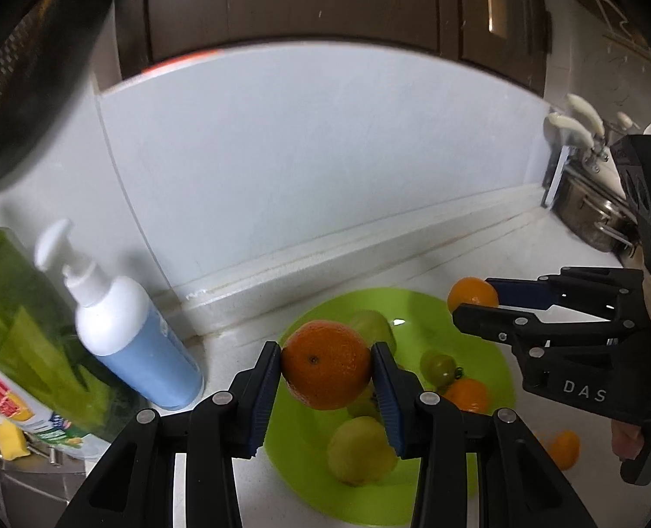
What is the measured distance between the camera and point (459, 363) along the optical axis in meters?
0.210

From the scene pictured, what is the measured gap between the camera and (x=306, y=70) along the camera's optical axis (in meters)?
0.163

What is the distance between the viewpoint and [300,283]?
275 mm

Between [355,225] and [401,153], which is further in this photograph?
[355,225]

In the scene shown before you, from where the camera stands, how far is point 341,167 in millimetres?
232

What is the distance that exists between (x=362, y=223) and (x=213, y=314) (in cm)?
18.2

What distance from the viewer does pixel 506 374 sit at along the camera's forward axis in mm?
184

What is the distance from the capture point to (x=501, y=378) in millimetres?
183

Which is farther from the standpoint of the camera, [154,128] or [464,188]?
[464,188]

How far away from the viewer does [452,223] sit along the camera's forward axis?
1.107 ft

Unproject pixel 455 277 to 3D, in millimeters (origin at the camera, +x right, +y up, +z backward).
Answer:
(162, -15, -306)

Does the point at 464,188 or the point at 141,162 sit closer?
the point at 141,162

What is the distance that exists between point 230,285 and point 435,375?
0.665ft

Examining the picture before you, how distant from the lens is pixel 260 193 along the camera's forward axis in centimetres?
21.2

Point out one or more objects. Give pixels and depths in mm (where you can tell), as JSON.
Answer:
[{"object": "yellow sponge", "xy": [10, 437]}, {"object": "small orange", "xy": [563, 450]}, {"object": "lime-green plate", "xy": [420, 307], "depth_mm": 253}]

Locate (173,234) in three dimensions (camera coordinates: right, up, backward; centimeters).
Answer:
(-12.5, 2.6, -19.4)

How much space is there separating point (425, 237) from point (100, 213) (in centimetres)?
34.9

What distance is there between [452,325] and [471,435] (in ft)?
0.633
